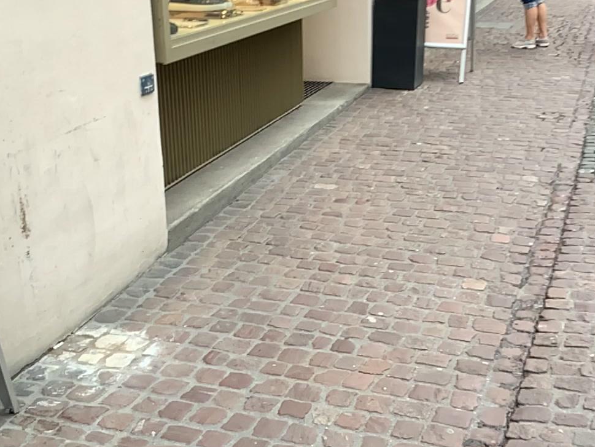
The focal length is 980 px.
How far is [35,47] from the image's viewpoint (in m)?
3.10

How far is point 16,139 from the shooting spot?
9.91ft

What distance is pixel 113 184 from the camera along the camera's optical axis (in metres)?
3.68

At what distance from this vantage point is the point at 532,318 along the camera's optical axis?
349 centimetres

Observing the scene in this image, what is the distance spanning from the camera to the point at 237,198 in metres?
4.88

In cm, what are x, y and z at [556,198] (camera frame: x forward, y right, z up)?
(483, 129, 12)

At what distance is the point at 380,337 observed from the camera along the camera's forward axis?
11.1 feet

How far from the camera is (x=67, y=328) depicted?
134 inches

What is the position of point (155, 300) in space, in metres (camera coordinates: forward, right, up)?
(3.70, -0.53, -0.29)

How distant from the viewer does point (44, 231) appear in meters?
3.23

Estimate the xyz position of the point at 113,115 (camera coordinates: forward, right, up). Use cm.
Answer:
(363, -67, 39)

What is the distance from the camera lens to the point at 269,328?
136 inches
